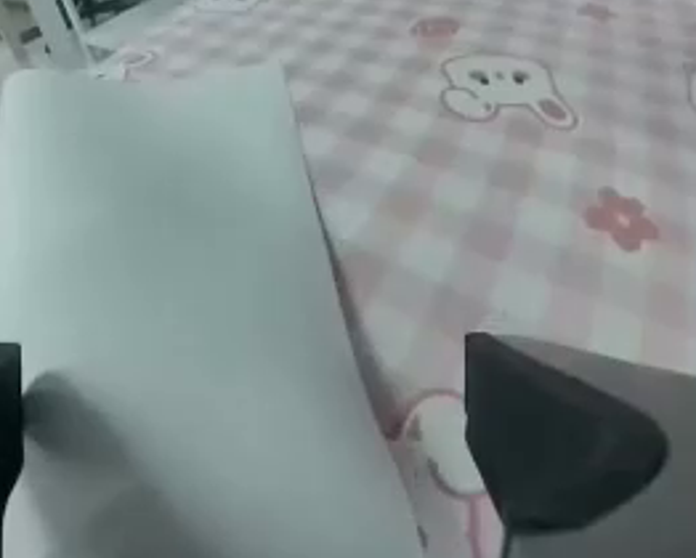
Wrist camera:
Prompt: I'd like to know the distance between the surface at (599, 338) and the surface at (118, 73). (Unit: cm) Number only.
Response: 34.9

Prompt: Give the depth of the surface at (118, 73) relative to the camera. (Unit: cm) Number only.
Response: 25.5

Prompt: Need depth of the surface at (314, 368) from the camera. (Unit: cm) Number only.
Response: 14.3

